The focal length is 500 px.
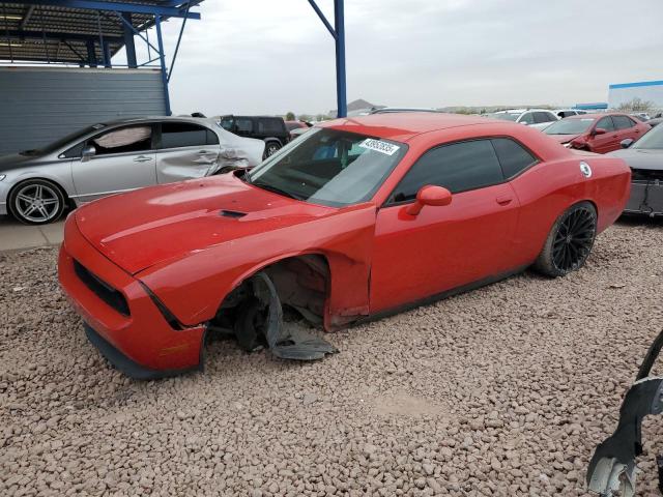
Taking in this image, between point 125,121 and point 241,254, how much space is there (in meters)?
5.42

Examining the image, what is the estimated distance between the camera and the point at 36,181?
6551mm

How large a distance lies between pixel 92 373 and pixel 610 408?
283 centimetres

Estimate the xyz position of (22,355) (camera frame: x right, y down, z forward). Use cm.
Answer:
(-189, 66, 308)

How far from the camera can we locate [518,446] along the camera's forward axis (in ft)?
7.70

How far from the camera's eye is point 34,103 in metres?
11.3

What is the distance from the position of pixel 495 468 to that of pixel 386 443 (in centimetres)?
49

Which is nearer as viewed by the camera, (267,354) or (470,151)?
(267,354)

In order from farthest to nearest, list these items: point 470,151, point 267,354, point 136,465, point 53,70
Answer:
point 53,70
point 470,151
point 267,354
point 136,465

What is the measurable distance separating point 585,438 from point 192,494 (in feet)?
5.91

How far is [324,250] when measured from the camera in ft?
9.55

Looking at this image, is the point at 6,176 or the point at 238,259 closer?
the point at 238,259

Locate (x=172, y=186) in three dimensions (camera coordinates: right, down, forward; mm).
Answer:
(-1218, -472, 3859)

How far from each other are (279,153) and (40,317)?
7.10ft

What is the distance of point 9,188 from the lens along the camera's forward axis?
643cm

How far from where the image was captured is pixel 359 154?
11.6 ft

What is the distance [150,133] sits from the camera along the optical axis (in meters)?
7.24

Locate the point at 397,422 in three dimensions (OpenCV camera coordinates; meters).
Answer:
(0.33, 0.87, 2.50)

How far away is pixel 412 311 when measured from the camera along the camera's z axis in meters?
3.71

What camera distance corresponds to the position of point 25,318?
3.58 meters

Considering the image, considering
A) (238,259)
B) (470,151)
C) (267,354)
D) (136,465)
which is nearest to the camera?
(136,465)

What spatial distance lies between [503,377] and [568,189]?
1.98m

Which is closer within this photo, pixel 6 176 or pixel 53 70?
pixel 6 176
